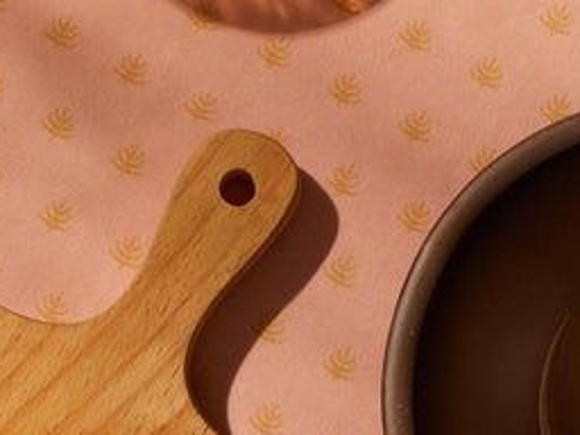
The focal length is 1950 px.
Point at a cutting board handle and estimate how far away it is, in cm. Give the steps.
Pixel: (207, 239)
Edge pixels: (141, 340), (270, 141)
Apparent size = √((270 - 141)² + (340 - 141)²) = 237 px
Actual size ≈ 6.1 cm
Depth = focal length × actual size / apparent size = 1950 × 6.1 / 237 = 50.2 cm
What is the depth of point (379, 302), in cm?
50.9
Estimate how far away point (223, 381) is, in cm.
51.1
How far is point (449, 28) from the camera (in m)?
0.512
